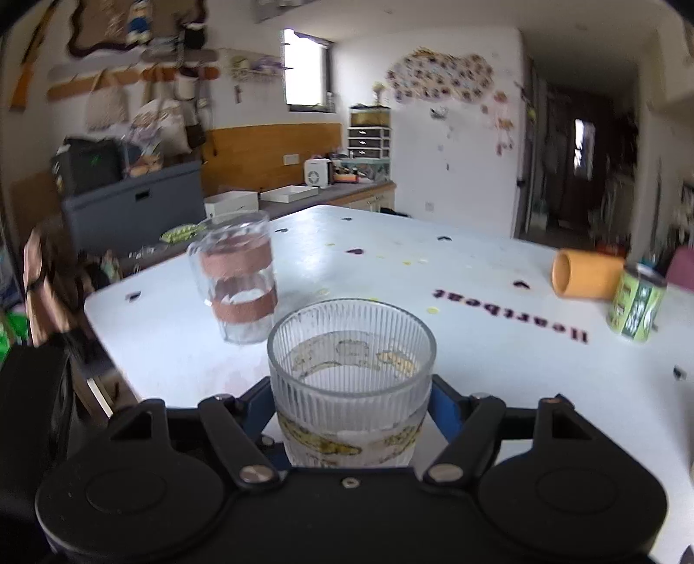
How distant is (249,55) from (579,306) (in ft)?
8.440

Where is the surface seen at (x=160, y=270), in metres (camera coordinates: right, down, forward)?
(-0.376, -0.059, 0.547)

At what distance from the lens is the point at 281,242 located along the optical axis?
2.138 ft

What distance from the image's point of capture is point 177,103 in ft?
4.862

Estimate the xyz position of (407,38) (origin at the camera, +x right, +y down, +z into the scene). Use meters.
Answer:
(0.460, -2.302, 2.114)

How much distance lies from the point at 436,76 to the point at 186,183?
2139mm

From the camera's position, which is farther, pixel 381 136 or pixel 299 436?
pixel 381 136

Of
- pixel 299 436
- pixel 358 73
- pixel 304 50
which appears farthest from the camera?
pixel 358 73

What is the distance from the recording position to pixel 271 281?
0.347 m

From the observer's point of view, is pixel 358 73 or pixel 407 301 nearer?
pixel 407 301

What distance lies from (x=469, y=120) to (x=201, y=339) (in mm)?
2645

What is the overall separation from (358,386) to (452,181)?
2.747m

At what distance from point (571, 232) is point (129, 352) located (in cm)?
440.6

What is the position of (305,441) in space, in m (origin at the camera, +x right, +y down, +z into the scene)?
(-0.018, 0.051, 0.110)

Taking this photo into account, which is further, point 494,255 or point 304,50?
point 304,50

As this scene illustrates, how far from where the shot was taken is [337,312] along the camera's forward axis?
148mm

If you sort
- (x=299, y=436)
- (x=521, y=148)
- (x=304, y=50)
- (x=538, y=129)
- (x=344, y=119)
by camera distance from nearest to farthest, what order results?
(x=299, y=436) < (x=521, y=148) < (x=304, y=50) < (x=344, y=119) < (x=538, y=129)

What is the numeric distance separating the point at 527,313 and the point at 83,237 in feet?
5.372

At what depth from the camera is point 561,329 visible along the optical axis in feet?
1.166

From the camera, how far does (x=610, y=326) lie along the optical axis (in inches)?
13.61

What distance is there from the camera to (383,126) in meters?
2.560

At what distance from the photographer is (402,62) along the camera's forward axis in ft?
7.406

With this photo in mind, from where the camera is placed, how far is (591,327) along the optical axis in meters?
0.353
